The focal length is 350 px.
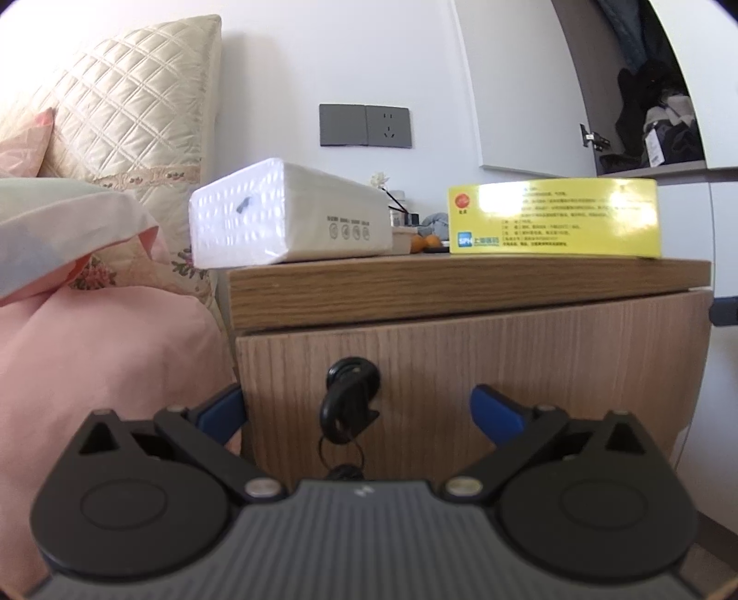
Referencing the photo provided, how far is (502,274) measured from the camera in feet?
0.50

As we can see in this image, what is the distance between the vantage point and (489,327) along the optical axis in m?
0.15

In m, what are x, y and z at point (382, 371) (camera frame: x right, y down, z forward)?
(0.006, 0.027, 0.140)

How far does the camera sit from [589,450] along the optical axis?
0.206 ft

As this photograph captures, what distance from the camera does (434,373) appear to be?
144 mm

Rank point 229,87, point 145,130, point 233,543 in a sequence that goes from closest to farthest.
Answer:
point 233,543
point 145,130
point 229,87

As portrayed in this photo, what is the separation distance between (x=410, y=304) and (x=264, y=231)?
0.285 ft

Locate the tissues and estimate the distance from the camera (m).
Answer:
(286,216), 0.168 m

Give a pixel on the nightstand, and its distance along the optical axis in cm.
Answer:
[461,286], 14.9 cm

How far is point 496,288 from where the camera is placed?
0.501 feet

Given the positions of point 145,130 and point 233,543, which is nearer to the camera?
point 233,543

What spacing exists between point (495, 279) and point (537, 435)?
0.298 feet

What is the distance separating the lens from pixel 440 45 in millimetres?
566

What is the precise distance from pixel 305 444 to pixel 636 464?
4.82 inches

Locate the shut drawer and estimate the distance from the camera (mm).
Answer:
(507, 369), 152 mm

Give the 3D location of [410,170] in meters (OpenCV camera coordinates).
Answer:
(0.081, -0.254, 0.596)

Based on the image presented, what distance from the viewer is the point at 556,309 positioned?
0.15 m

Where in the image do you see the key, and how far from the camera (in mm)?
(348, 401), 119 mm

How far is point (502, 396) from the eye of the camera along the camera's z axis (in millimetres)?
119

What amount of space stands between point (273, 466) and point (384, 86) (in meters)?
0.66

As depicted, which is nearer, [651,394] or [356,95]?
[651,394]
